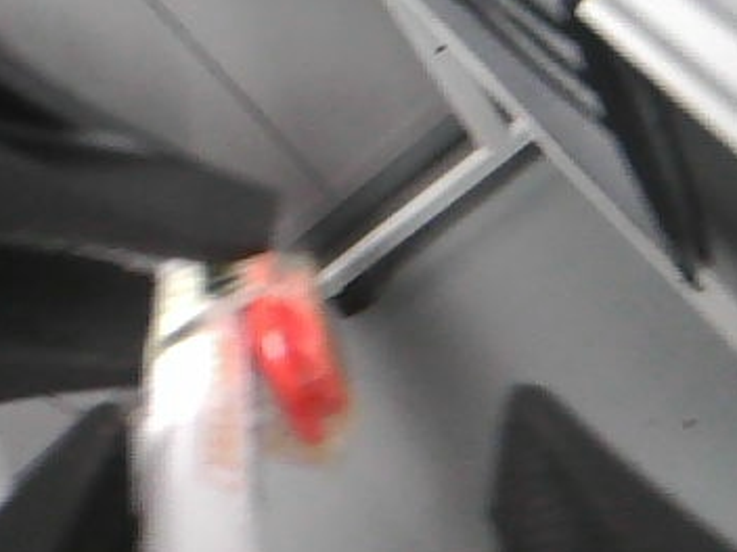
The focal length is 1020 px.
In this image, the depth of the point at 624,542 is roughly 10 cm.
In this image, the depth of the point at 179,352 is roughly 15 cm.
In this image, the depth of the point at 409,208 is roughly 126 cm.
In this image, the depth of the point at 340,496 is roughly 121 cm.
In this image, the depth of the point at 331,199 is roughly 124 cm.
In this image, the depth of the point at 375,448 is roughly 121 cm.
